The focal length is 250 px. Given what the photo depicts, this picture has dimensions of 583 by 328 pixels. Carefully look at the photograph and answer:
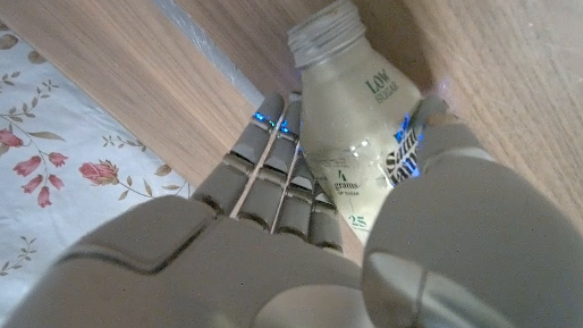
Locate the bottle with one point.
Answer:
(355,133)

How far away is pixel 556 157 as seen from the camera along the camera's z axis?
11.1 cm

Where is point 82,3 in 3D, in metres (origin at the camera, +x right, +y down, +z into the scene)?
(-0.145, -0.102, 0.179)

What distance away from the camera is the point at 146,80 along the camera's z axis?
198mm

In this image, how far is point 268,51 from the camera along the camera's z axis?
0.140 meters

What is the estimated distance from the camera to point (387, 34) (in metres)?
0.112

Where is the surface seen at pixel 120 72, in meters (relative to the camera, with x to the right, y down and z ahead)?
(-0.137, -0.068, 0.206)

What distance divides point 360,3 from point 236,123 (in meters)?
0.108

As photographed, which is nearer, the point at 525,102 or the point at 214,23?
the point at 525,102

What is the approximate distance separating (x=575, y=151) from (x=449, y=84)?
0.191 ft

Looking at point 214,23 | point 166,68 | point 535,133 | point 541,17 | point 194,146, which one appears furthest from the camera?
point 194,146

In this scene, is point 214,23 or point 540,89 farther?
point 214,23

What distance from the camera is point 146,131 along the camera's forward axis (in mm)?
241

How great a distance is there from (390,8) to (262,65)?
0.234 ft

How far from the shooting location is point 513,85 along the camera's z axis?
103 mm

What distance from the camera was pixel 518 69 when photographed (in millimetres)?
100

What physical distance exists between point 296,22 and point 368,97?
60mm

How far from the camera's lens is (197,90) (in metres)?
0.181
